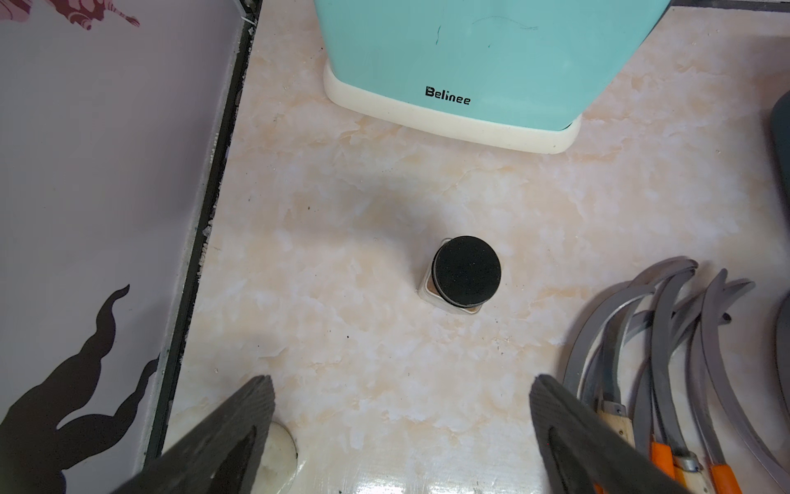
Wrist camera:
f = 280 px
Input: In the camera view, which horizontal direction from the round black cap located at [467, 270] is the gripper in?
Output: Left.
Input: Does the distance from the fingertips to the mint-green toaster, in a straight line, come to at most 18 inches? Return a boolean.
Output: True
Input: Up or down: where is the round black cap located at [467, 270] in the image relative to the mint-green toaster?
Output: Down.
